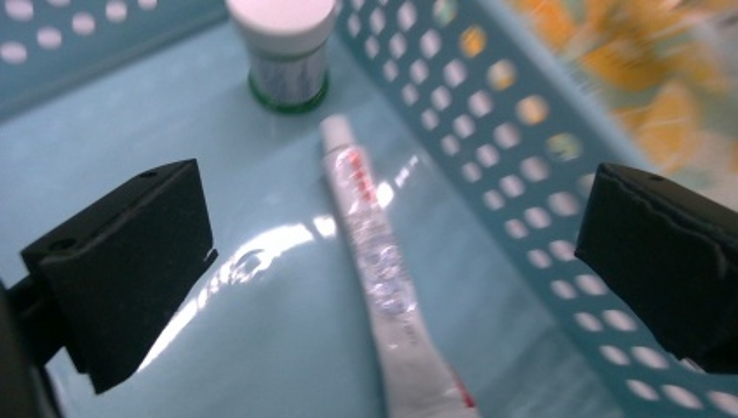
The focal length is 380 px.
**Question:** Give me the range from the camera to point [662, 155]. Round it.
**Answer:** Approximately 16 centimetres.

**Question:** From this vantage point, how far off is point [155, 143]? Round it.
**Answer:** Estimated at 17 centimetres.

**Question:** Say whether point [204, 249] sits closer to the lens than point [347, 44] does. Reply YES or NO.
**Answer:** YES.

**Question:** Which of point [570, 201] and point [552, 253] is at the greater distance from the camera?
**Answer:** Point [552, 253], it's more distant.

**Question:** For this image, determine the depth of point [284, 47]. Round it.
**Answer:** It's about 14 centimetres away.

